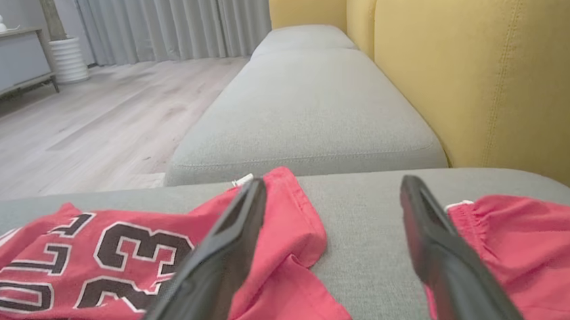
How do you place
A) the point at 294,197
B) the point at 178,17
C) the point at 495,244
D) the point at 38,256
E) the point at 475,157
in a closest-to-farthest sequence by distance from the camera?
1. the point at 495,244
2. the point at 38,256
3. the point at 294,197
4. the point at 475,157
5. the point at 178,17

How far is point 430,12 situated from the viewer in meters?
0.729

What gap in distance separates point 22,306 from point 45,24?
3624 millimetres

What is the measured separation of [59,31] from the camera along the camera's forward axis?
313.4cm

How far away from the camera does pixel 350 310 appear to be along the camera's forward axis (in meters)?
0.256

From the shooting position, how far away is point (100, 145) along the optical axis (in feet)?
5.647

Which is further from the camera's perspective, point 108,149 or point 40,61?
point 40,61

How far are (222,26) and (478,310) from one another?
3.882 meters

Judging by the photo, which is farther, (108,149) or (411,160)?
(108,149)

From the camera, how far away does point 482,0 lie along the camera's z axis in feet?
1.662

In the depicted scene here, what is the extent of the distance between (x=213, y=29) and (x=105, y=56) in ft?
4.000

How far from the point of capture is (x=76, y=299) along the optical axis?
278 mm

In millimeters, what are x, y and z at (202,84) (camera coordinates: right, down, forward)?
(-621, -582, 2659)

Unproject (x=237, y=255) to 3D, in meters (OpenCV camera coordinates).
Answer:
(-0.011, 0.023, 0.082)

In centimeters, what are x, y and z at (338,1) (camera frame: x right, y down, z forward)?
(40.8, -122.2, 252.2)

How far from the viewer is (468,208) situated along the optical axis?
0.281 m

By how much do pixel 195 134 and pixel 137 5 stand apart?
3.471 m

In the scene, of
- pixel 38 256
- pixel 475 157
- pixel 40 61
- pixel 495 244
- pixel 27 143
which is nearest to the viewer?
pixel 495 244

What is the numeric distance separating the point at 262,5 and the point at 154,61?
1.338 m

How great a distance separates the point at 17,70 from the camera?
8.104 feet

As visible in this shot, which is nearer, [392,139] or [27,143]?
[392,139]

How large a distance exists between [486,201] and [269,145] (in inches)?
16.63

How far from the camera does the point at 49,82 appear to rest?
10.145 feet
